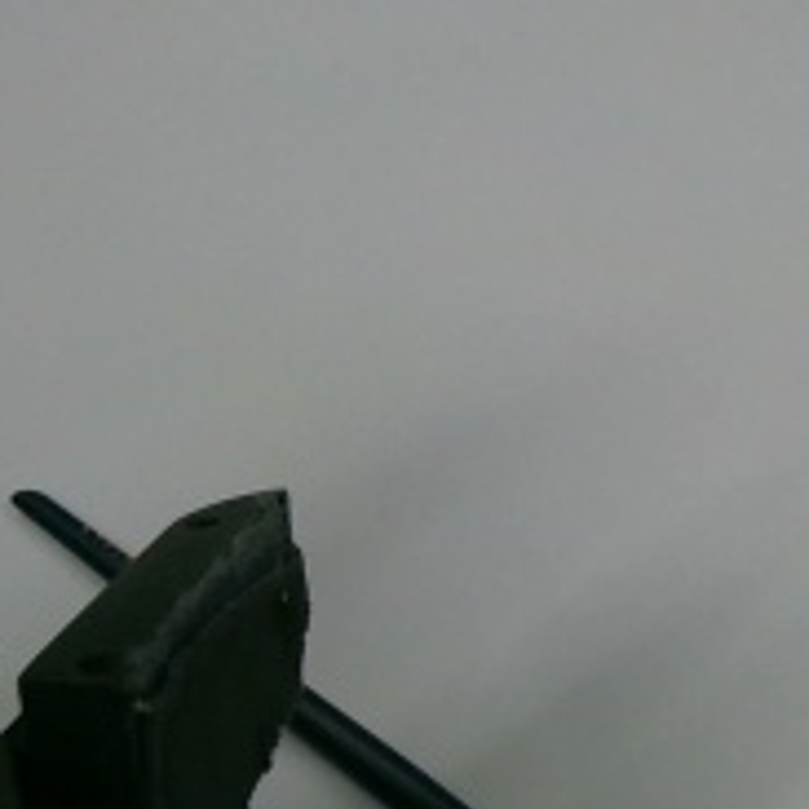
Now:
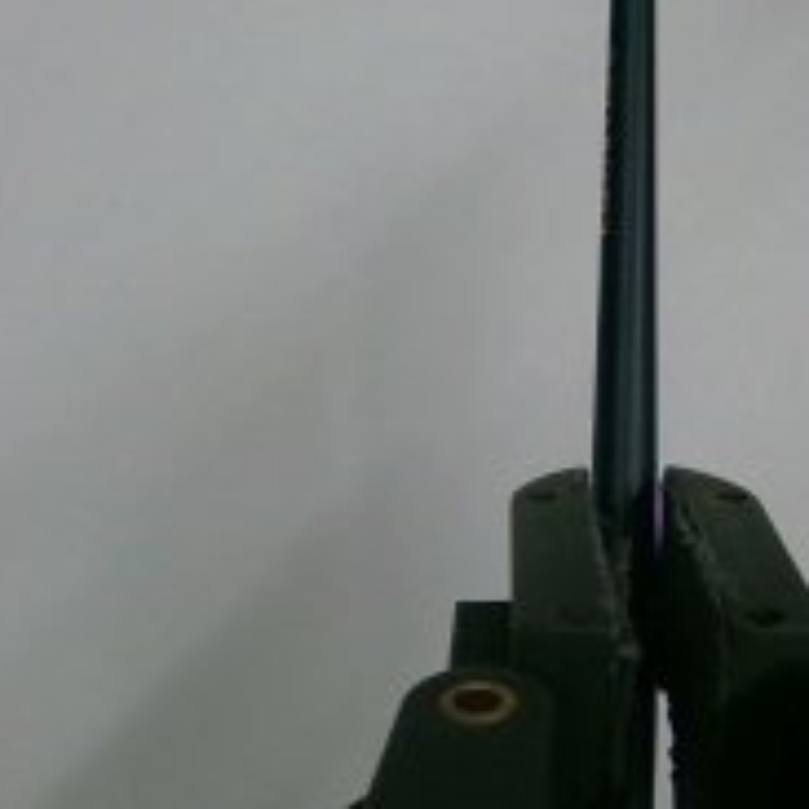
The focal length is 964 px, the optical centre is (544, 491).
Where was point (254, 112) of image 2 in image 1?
[590, 146]
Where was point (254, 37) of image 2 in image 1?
[601, 90]
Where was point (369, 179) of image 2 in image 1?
[684, 220]
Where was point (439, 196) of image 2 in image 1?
[746, 249]
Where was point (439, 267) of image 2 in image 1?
[738, 306]
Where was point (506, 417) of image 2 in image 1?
[783, 449]
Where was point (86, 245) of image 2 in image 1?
[422, 213]
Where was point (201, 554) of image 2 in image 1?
[470, 496]
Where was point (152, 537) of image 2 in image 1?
[427, 468]
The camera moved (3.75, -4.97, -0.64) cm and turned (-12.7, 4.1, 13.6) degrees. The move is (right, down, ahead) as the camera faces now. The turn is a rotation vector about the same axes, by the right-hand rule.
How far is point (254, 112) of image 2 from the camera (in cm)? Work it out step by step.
In image 1: (590, 146)
Lens distortion: small
Corrected for the turn = (590, 146) rotated by (12.7, -4.1, -13.6) degrees = (403, -112)
Shift in y = -112 - 112 = -224 px
Pixels from centre = -112 - 491 = -603 px
Depth = (focal length · move down - pixels from centre · move ahead) / shift = (964 · (-4.97) - (-603) · (-0.64)) / (-224) = (-4791.08 - 385.92) / (-224) = -5177 / (-224) = 23.1 cm
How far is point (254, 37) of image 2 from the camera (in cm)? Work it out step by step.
In image 1: (601, 90)
Lens distortion: small
Corrected for the turn = (601, 90) rotated by (12.7, -4.1, -13.6) degrees = (399, -184)
Shift in y = -184 - 37 = -221 px
Pixels from centre = -184 - 491 = -675 px
Depth = (focal length · move down - pixels from centre · move ahead) / shift = (964 · (-4.97) - (-675) · (-0.64)) / (-221) = (-4791.08 - 432) / (-221) = -5223.08 / (-221) = 23.6 cm
